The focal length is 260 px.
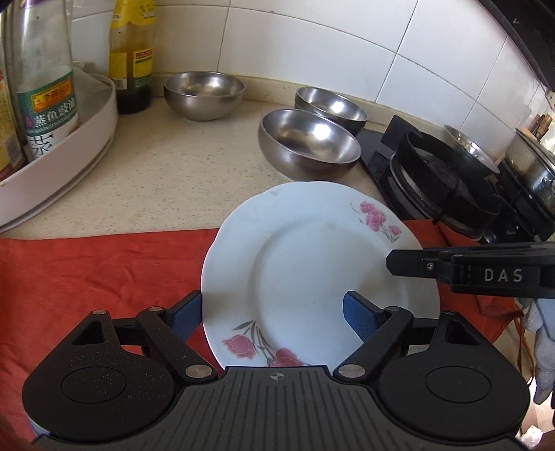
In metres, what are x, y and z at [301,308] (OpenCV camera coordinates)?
(0.016, 0.048, 0.165)

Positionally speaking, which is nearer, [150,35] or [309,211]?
[309,211]

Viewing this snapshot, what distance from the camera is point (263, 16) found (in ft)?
1.050

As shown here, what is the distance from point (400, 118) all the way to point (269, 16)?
0.924 ft

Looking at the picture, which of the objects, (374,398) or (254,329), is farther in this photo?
(254,329)

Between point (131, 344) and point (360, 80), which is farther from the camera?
point (360, 80)

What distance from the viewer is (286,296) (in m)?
0.166

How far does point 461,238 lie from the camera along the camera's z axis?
28.3 centimetres

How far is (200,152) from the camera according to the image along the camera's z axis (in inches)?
11.80

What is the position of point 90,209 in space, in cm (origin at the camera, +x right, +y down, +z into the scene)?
(-18.3, -2.6, 20.8)

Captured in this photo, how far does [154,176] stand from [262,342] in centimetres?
21.0

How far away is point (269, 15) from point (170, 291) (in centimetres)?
43.8

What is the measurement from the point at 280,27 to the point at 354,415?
496 millimetres

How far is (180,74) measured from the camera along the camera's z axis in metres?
0.327

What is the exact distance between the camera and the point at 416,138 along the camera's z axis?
14.73 inches

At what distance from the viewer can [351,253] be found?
0.633 feet

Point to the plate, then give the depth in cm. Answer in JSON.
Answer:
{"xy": [312, 263], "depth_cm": 18.2}

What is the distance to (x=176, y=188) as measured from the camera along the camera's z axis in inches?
9.91
